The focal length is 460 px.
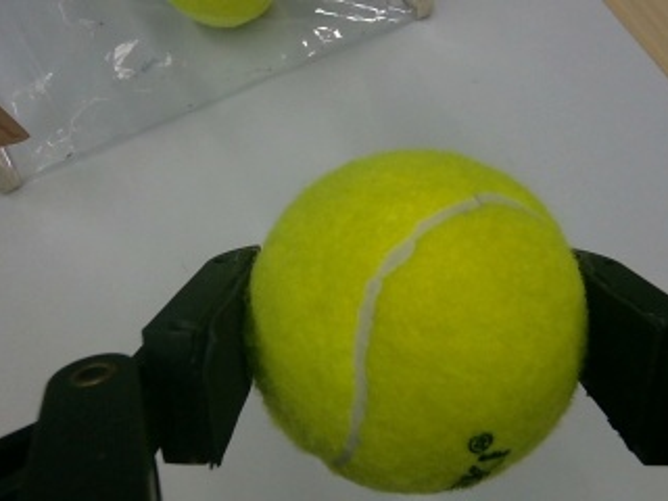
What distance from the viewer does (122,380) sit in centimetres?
6.4

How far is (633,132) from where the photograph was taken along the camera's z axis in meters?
0.25

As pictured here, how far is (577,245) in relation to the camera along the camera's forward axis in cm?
23.2

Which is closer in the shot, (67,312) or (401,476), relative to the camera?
(401,476)

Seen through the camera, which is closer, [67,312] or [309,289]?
[309,289]

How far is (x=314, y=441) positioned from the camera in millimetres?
64

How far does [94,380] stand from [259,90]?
21.4cm

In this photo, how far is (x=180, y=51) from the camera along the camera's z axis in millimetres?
256

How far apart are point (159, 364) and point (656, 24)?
379mm

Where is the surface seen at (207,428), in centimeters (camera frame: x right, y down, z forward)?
(-1.8, 2.6, 6.7)

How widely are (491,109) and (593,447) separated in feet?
0.60

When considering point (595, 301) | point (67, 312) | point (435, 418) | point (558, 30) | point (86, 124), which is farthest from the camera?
point (558, 30)

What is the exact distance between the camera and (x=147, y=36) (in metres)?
0.26

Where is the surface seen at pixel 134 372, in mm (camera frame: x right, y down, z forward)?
(-28, 17, 65)

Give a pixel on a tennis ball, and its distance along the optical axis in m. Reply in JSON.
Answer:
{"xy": [418, 318], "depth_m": 0.054}

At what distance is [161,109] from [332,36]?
10.3 cm

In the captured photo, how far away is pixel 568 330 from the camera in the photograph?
62 mm

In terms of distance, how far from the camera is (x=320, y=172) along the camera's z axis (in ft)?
0.79
